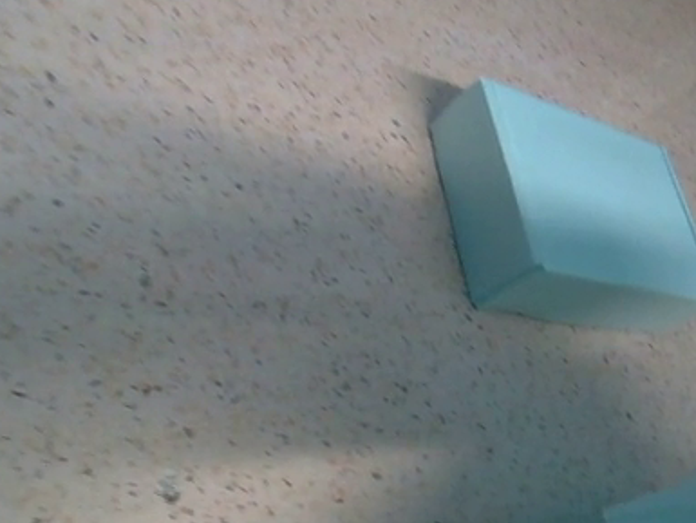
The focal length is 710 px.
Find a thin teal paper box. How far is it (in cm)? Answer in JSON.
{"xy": [577, 234], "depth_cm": 32.5}
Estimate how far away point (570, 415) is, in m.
0.338
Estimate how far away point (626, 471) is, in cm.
34.4
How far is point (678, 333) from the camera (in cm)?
42.2
